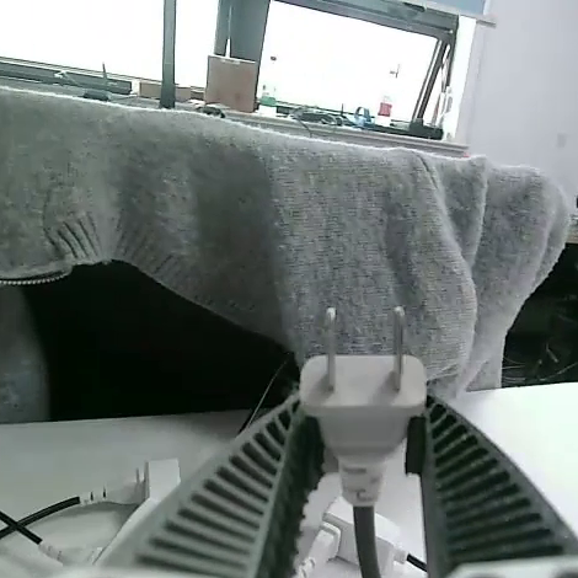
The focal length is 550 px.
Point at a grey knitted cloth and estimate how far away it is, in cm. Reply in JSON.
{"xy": [271, 228], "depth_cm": 36.5}
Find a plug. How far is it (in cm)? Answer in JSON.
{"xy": [363, 399], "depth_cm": 11.4}
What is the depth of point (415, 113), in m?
2.542
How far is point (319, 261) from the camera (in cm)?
37.1
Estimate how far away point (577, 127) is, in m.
2.652
